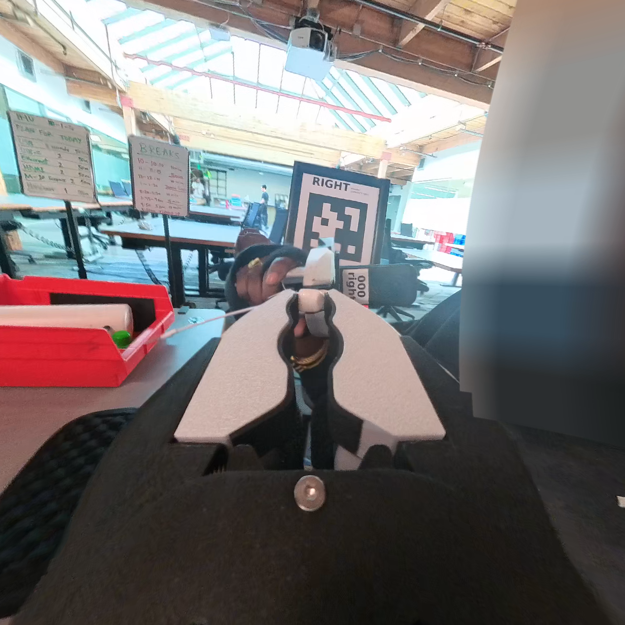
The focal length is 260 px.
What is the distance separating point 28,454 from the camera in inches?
11.15

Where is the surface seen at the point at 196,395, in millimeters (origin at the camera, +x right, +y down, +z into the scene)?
(-32, 23, 73)

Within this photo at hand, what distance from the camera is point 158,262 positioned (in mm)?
3823

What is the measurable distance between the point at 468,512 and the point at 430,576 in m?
0.013

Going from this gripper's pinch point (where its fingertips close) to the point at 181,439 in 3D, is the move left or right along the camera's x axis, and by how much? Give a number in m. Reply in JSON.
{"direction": "left", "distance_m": 0.031}

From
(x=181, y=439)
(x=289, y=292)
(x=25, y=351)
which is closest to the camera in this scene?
(x=181, y=439)

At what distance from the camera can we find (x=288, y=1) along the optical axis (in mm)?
3079

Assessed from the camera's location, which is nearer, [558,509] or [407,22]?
[558,509]

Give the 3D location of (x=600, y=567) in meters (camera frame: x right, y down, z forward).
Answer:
(0.167, 0.147, 0.152)

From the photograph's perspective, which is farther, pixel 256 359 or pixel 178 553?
pixel 256 359

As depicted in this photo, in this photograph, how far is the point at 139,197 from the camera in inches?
50.28

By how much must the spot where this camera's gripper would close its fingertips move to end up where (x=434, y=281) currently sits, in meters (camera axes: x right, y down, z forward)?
(2.034, -0.516, 4.242)

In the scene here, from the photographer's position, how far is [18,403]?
1.134 ft

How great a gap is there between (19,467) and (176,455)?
0.364 meters

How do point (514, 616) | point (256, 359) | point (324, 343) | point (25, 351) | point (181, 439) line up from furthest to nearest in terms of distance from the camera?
point (25, 351), point (324, 343), point (256, 359), point (181, 439), point (514, 616)

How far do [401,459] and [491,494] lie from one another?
0.018 metres

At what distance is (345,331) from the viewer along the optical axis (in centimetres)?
9.7

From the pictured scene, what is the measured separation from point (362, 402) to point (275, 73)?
624.0cm

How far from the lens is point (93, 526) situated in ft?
0.159

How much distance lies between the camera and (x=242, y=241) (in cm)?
196.2

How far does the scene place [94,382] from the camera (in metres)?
0.385

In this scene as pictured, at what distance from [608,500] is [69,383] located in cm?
58.0

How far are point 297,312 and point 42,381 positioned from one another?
461 mm

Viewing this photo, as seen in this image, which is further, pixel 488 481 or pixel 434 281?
pixel 434 281

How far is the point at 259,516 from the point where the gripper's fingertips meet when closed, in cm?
10.8

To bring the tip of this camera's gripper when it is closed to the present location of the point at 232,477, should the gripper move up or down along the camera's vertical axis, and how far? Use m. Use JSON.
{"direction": "down", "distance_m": 0.042}

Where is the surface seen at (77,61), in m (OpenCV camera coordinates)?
(-4.293, -4.603, 4.800)
